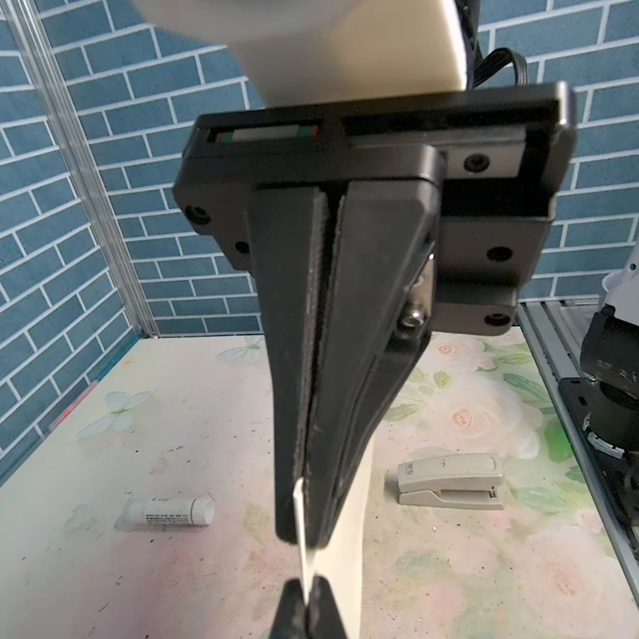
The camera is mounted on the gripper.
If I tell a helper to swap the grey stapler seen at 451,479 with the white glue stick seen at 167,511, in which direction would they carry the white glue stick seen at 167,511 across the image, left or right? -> right
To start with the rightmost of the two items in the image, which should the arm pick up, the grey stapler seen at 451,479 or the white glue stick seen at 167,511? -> the grey stapler
